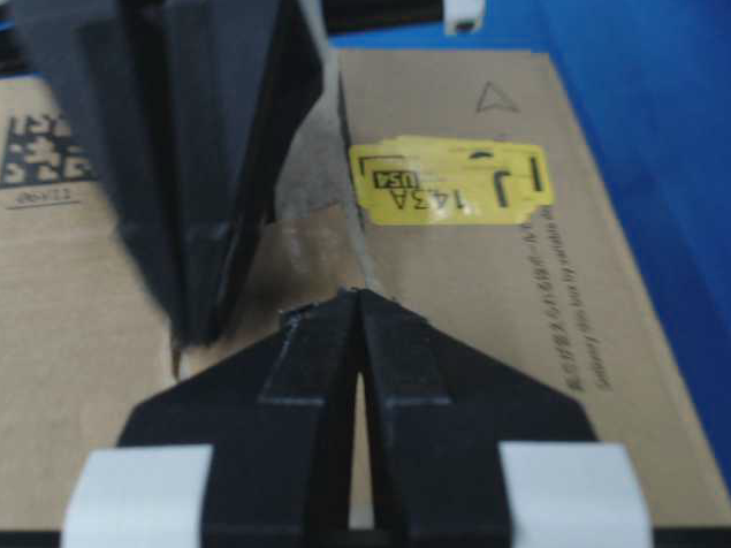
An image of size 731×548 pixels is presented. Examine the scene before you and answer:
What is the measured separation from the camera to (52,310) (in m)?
0.195

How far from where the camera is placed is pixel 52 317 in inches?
7.64

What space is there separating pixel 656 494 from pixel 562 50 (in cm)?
31.6

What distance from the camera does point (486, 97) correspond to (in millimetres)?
248

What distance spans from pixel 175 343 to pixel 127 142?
58 mm

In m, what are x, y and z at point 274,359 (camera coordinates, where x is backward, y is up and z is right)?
(-0.116, -0.013, -0.014)

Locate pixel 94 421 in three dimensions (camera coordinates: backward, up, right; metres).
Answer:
(-0.176, -0.035, -0.064)

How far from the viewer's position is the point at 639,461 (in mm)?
175

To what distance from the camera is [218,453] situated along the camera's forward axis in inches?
3.36

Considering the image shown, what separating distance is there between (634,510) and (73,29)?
13.1 centimetres

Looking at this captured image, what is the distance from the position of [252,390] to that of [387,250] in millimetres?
109

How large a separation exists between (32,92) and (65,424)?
121 millimetres

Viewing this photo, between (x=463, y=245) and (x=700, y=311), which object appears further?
(x=700, y=311)

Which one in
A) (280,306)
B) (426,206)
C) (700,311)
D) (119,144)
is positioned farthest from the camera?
(700,311)

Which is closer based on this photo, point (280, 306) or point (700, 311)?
point (280, 306)

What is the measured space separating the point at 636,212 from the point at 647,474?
0.209 metres

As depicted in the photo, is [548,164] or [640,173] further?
[640,173]

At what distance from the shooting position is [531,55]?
26.5 cm

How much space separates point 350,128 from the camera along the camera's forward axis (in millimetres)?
233

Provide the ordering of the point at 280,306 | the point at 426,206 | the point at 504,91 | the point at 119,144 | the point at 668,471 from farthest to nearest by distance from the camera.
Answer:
the point at 504,91
the point at 426,206
the point at 280,306
the point at 668,471
the point at 119,144

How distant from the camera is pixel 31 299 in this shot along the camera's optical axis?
0.197 metres

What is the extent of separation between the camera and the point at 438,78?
251 mm

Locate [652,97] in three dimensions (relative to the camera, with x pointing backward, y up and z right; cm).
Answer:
(-40.6, 9.6, 15.5)
